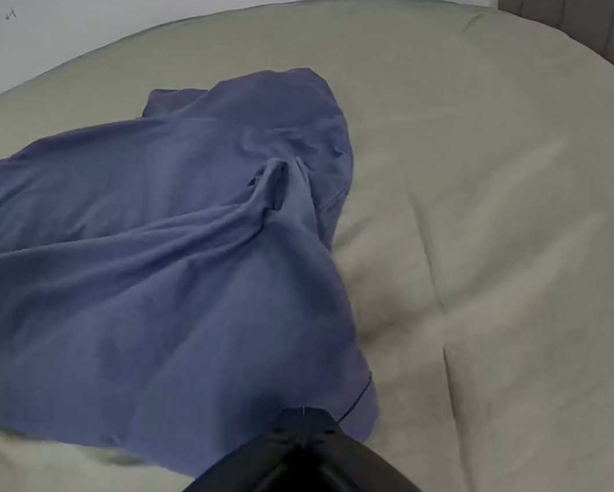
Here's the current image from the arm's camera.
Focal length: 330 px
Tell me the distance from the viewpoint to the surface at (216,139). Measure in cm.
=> Roughly 26.3 centimeters.
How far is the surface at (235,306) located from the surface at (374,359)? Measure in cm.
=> About 7.8 centimeters.
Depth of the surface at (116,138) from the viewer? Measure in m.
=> Roughly 0.284 meters from the viewpoint.
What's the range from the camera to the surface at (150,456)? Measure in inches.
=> I'd estimate 5.2 inches.
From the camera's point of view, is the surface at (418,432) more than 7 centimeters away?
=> yes
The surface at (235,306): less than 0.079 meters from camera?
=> no
